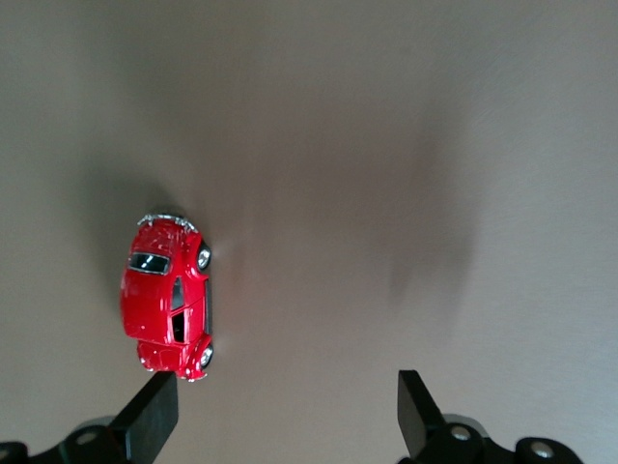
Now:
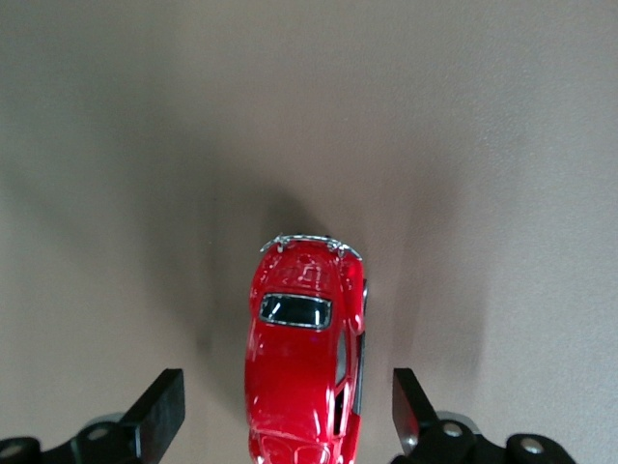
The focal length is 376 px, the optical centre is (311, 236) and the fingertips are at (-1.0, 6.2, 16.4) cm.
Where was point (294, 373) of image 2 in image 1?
[149, 299]
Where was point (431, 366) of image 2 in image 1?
[252, 301]
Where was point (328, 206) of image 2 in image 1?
[183, 194]
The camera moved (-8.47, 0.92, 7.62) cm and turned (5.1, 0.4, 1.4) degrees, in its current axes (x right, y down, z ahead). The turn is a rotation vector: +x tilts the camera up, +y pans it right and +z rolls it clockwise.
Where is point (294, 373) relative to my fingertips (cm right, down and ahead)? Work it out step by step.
In image 1: (149, 299)
Lens distortion: small
With the camera's turn undone = (149, 299) rotated by (-5.1, -0.4, -1.4) degrees = (145, 338)
Parallax in x = 145 − 294 = -149 px
Pixels from centre = 145 − 311 = -166 px
Depth = (focal length × move right − pixels from centre × move ahead) ÷ parallax = (376 × (-8.47) − (-166) × 7.62) ÷ (-149) = (-3184.72 − (-1264.92)) ÷ (-149) = -1919.8 ÷ (-149) = 12.9 cm
Right of the camera = (x − centre x) × depth ÷ focal length = (294 − 311) × 12.9 ÷ 376 = -0.6 cm
Down from the camera = (y − centre y) × depth ÷ focal length = (373 − 236) × 12.9 ÷ 376 = 4.7 cm
Offset = (right, down, depth) − fingertips = (-0.6, 4.7, 12.9) − (-1.0, 6.2, 16.4) = (0.4, -1.5, -3.5) cm
Between the fingers? maybe
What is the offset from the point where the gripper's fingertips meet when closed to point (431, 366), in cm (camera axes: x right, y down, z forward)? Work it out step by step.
In image 1: (252, 301)
Lens distortion: small
With the camera's turn undone = (252, 301) rotated by (-5.1, -0.4, -1.4) degrees = (250, 338)
Parallax in x = 250 − 431 = -181 px
Pixels from centre = 250 − 311 = -61 px
Depth = (focal length × move right − pixels from centre × move ahead) ÷ parallax = (376 × (-8.47) − (-61) × 7.62) ÷ (-181) = (-3184.72 − (-464.82)) ÷ (-181) = -2719.9 ÷ (-181) = 15.0 cm
Right of the camera = (x − centre x) × depth ÷ focal length = (431 − 311) × 15.0 ÷ 376 = 4.8 cm
Down from the camera = (y − centre y) × depth ÷ focal length = (366 − 236) × 15.0 ÷ 376 = 5.2 cm
Offset = (right, down, depth) − fingertips = (4.8, 5.2, 15.0) − (-1.0, 6.2, 16.4) = (5.8, -1.0, -1.4) cm
Between the fingers? no
